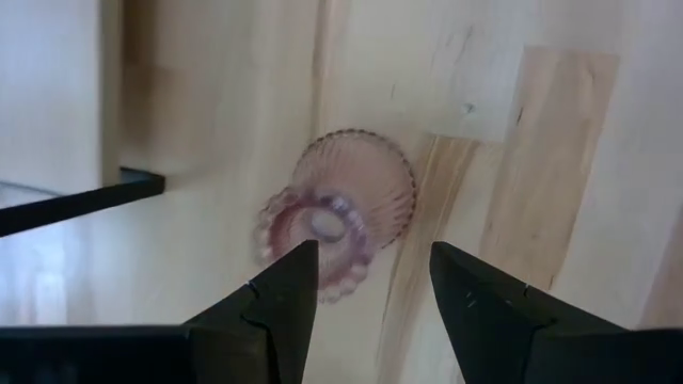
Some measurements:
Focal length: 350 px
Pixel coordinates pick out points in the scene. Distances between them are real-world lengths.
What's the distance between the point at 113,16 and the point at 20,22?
1.9 in

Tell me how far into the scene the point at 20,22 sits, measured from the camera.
6.7 in

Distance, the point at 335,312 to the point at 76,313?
7.6 in

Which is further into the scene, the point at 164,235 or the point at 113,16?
The point at 164,235

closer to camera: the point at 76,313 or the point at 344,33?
The point at 344,33

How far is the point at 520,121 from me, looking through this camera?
7.4 in

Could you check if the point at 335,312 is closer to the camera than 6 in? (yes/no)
No

